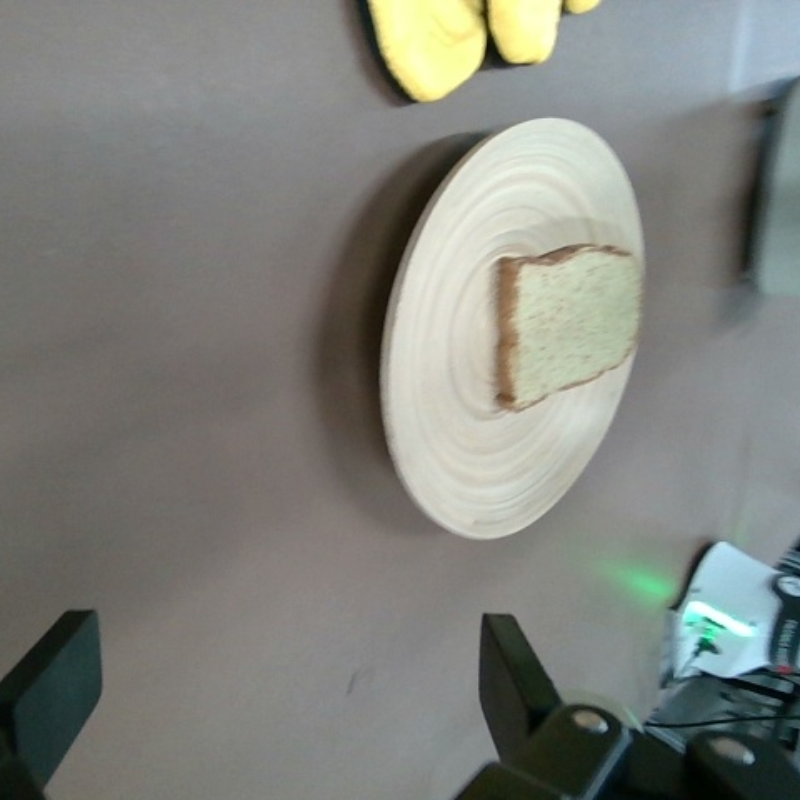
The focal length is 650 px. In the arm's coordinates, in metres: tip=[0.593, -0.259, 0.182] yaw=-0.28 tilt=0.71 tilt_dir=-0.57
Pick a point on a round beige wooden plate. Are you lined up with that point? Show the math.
Round beige wooden plate: pixel (542, 187)
Spot straight below the gripper: (51, 457)
Error right in the image ≈ 0.343 m
Error up in the image ≈ 0.126 m
Image right, in the arm's axes = (cos(yaw), sin(yaw)) = (cos(-0.28), sin(-0.28)) = (0.961, -0.276)
Image up, in the arm's axes = (-sin(yaw), cos(yaw)) = (0.276, 0.961)
Move = error right × image right + error up × image up = 0.343 × (0.961, -0.276) + 0.126 × (0.276, 0.961) = (0.364, 0.026) m
New position = tip + move = (0.593, -0.259) + (0.364, 0.026) = (0.957, -0.233) m
Distance to move = √(0.364² + 0.026²) = 0.365 m
Lined up (within 0.02 m)? 0.365 ≥ 0.02, so no
